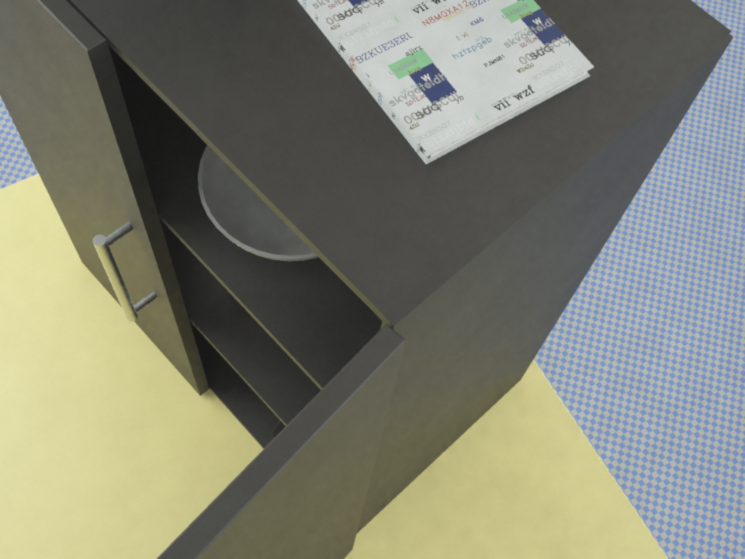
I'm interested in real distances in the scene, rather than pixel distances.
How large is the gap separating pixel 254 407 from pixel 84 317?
0.25 meters

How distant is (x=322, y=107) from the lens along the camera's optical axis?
1.792 ft

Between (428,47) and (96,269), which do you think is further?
(96,269)

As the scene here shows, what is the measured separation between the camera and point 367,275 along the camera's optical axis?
19.71 inches

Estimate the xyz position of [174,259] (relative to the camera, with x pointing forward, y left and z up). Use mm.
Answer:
(972, 207, 21)

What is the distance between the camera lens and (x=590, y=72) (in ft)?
1.87

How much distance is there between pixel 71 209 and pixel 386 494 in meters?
0.46

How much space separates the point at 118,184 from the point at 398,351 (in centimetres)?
33.6

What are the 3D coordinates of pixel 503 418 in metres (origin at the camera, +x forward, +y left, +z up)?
(1.152, -0.163, -0.173)

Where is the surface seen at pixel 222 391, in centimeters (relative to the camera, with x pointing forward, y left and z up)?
(113.6, 18.4, -13.7)

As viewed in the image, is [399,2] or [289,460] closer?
[289,460]

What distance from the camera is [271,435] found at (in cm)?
111.6

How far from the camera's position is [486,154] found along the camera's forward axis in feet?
1.77

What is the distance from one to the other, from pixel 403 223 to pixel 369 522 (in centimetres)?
65.0

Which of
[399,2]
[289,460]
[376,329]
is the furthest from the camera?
[376,329]

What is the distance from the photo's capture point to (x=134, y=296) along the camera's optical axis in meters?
1.03

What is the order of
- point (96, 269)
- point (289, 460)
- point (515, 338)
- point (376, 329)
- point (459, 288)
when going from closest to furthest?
point (289, 460) < point (459, 288) < point (376, 329) < point (515, 338) < point (96, 269)

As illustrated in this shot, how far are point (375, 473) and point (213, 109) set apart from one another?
410mm

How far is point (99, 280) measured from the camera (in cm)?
118.2

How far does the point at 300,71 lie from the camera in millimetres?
557

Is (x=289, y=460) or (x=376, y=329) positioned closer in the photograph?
(x=289, y=460)

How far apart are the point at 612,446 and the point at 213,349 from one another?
100.4 cm

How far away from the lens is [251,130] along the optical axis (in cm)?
53.6
